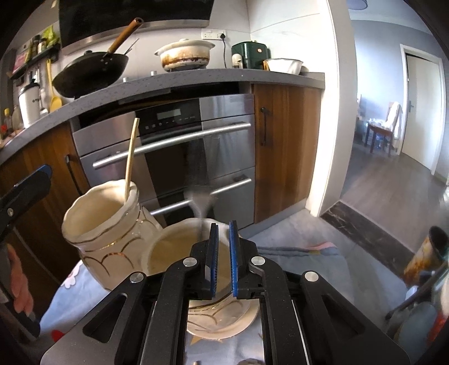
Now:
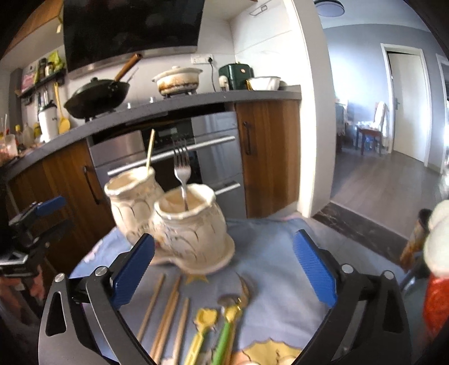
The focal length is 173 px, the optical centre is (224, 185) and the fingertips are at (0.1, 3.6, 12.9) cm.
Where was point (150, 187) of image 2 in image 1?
[131, 225]
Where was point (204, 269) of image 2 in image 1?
[216, 334]
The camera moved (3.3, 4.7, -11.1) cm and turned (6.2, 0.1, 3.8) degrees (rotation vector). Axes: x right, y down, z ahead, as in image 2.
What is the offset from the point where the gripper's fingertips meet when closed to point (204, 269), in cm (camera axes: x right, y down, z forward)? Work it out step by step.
In image 1: (216, 334)
Lens distortion: too large to triangulate
Estimated depth ~ 22.5 cm
Right of the camera ~ -2.9 cm
Down from the camera ~ 11.9 cm
Offset = (right, down, depth) - fingertips = (-2.9, 11.9, 22.5) - (0.1, 3.6, 12.9) = (-3.0, 8.3, 9.6) cm
If I closed now, would that point be between the fingertips? no
